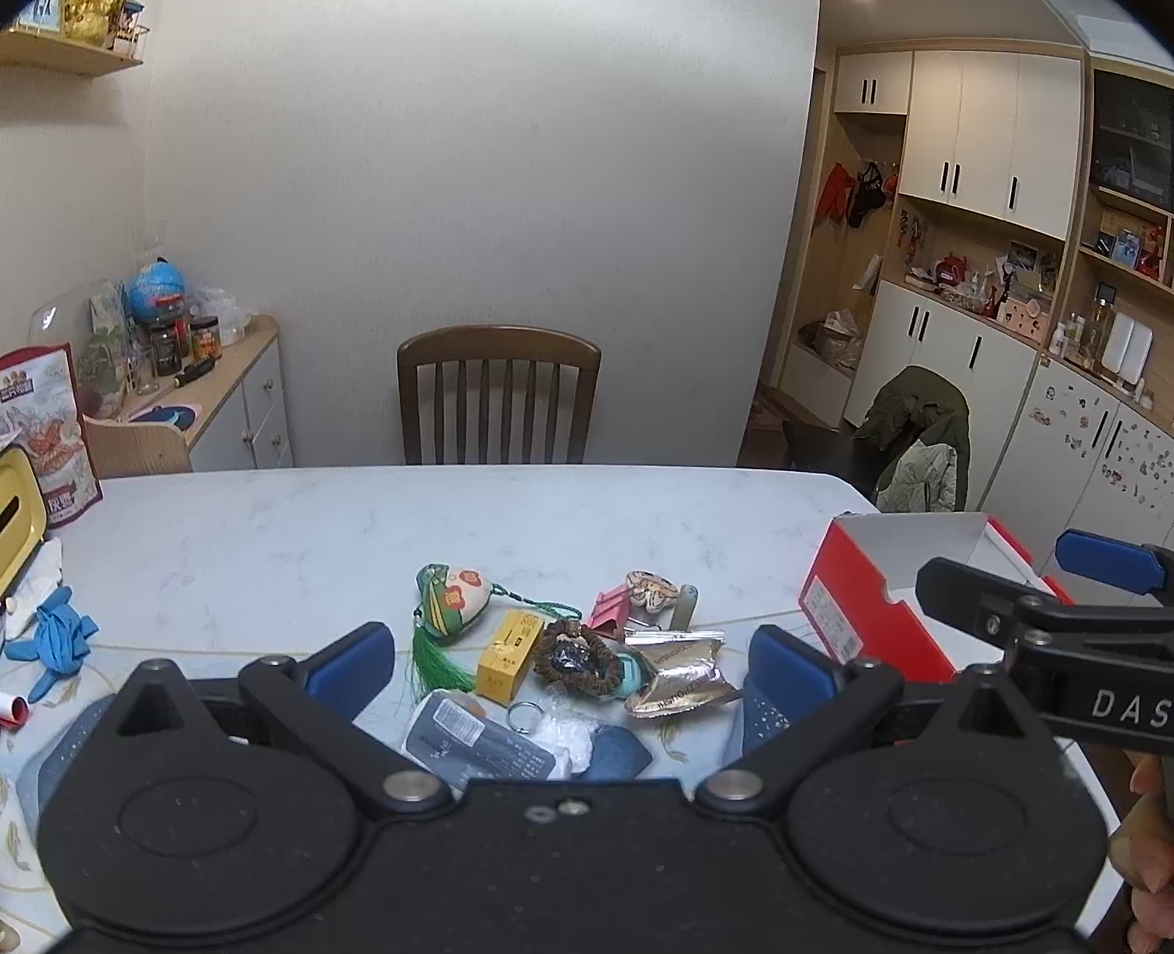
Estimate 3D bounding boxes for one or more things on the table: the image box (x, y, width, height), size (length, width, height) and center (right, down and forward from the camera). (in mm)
1. yellow small box: [475, 609, 71, 96], [76, 34, 32], [-61, 145, 419] mm
2. brown hair scrunchie: [534, 620, 89, 78], [70, 55, 36], [-5, 151, 420] mm
3. gold foil packet: [625, 630, 115, 88], [86, 70, 43], [75, 160, 416] mm

